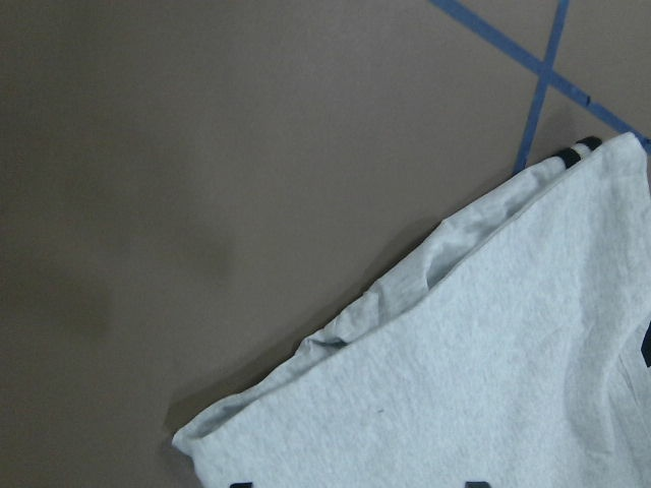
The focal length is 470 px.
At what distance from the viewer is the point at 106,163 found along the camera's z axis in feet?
0.614

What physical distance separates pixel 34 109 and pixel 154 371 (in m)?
0.115

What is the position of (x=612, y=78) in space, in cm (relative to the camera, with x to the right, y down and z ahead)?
(19.4, -11.4, 31.8)

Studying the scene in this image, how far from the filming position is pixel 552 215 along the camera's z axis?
11.47 inches

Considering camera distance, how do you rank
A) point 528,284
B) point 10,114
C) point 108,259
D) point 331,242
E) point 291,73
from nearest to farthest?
1. point 10,114
2. point 108,259
3. point 291,73
4. point 331,242
5. point 528,284

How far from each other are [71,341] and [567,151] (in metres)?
0.296

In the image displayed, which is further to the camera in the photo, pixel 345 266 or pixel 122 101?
pixel 345 266

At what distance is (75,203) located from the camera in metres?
0.184

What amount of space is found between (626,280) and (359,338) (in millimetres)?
194

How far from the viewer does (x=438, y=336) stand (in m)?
0.260

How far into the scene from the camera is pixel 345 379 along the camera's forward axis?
0.794ft

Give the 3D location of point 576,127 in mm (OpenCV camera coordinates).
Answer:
(163, -78, 307)

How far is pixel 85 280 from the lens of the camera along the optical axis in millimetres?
190

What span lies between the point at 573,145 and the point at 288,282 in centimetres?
21.1

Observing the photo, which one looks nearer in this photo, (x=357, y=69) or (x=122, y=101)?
(x=122, y=101)

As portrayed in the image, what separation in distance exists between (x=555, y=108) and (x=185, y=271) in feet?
0.804

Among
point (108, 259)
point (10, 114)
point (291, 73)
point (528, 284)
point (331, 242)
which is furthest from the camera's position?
point (528, 284)

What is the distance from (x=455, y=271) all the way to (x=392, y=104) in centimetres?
9.7

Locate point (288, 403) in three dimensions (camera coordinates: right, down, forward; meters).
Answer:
(-0.018, 0.076, 0.231)

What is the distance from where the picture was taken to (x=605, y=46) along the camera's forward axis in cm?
31.1

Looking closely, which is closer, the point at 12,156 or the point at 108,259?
the point at 12,156

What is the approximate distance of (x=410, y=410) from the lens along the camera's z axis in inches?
10.12

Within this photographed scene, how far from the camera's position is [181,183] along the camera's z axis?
0.660 feet
